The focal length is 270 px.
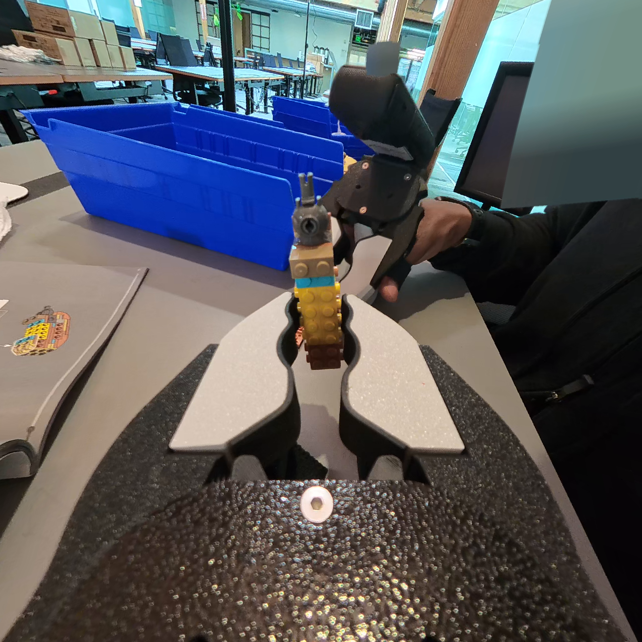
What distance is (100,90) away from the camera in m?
1.78

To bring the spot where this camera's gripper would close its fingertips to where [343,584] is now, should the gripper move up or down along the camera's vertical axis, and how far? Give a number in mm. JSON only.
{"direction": "down", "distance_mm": 50}

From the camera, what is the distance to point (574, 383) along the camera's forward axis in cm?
20.4

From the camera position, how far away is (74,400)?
6.79 inches

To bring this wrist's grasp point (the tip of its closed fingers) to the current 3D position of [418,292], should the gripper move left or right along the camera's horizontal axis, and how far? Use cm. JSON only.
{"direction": "right", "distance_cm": 11.8}

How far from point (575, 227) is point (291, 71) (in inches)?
249.29

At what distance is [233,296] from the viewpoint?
267mm

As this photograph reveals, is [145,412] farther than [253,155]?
No

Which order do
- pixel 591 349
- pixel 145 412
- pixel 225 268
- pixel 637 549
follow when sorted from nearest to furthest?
pixel 145 412 → pixel 637 549 → pixel 591 349 → pixel 225 268

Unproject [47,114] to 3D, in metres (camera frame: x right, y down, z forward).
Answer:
(-0.280, -0.212, 0.276)

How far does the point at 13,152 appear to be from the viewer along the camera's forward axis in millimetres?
442

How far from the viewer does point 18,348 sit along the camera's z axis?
0.18m

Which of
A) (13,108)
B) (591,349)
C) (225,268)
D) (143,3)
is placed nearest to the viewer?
(591,349)

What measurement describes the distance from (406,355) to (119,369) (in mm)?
201

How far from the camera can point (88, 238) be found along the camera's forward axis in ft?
0.98

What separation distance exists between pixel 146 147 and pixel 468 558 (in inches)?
13.25

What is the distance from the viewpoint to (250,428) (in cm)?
6.6

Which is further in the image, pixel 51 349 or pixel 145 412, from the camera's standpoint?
pixel 51 349

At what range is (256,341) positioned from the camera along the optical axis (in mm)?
94

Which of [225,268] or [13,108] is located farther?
[13,108]

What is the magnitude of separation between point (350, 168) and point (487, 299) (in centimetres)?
25.0

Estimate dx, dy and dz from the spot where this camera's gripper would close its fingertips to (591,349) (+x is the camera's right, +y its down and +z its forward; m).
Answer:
(0.205, 0.033, 0.061)

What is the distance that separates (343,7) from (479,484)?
7.65 metres

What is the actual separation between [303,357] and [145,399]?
114mm

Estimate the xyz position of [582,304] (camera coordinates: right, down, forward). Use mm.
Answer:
(213, -13, 219)

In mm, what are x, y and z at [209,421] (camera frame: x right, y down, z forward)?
(-28, 25, 67)

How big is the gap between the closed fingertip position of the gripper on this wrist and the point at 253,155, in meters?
0.38
